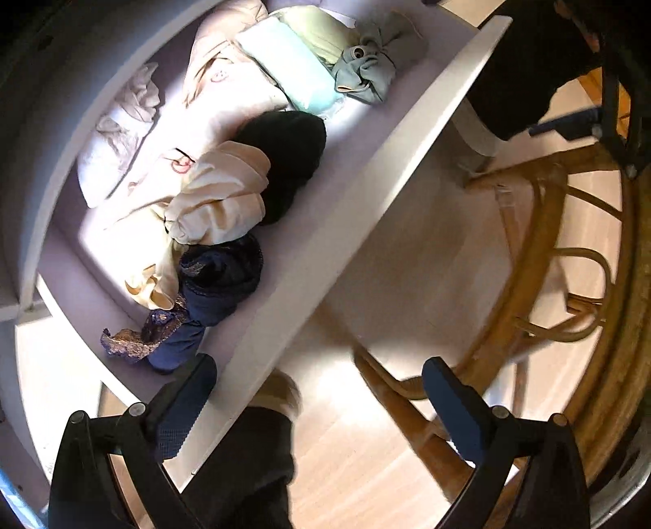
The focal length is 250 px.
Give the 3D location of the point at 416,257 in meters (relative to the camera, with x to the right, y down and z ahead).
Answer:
(0.129, -0.035, 0.326)

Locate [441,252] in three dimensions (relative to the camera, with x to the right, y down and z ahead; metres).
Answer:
(0.169, -0.044, 0.327)

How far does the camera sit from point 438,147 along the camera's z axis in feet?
1.030

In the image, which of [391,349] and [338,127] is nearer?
[338,127]

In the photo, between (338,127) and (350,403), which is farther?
(350,403)

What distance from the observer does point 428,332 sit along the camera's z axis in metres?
0.338

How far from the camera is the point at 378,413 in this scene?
1.138 feet

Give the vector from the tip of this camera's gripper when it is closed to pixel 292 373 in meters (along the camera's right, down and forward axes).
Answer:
(-0.042, 0.091, 0.204)

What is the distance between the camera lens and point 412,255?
12.80 inches

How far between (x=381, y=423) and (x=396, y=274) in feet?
0.782

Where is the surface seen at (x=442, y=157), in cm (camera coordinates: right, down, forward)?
(18.4, -19.2, 31.5)

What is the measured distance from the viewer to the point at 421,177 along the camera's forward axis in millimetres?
316

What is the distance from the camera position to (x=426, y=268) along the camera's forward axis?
327mm

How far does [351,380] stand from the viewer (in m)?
0.339

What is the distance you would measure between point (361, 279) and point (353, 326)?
64mm

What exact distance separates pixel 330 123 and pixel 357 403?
356mm

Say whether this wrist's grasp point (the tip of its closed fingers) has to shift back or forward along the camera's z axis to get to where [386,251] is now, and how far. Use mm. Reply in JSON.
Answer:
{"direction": "forward", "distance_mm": 193}

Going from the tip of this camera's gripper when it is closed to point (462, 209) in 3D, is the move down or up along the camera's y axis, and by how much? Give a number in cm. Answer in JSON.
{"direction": "up", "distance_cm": 14.6}

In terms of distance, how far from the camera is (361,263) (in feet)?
1.063

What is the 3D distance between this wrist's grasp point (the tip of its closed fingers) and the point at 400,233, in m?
0.241

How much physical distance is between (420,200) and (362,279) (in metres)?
0.140

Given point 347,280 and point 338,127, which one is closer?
point 338,127

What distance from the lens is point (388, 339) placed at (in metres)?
0.335

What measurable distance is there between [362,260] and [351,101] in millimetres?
198
